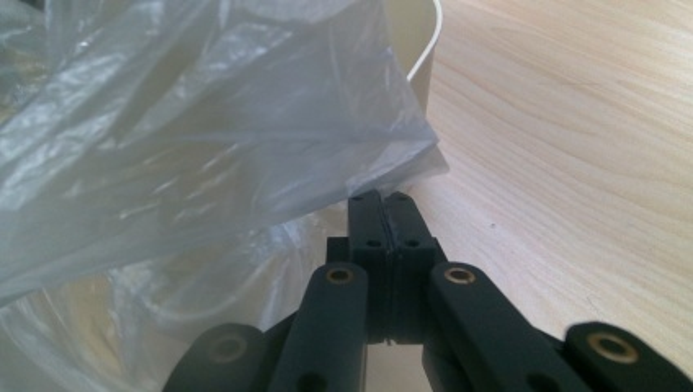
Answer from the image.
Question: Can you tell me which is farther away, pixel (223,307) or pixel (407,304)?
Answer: pixel (223,307)

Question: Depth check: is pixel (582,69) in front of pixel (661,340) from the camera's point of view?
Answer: no

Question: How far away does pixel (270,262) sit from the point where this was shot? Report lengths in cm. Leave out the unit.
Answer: 22.7

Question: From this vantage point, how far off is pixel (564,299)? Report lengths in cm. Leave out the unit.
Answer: 22.0

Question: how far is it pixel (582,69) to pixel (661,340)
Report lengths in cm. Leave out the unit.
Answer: 19.1

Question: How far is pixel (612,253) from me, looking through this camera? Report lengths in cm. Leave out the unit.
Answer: 22.4

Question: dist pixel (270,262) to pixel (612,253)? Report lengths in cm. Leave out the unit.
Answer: 21.7

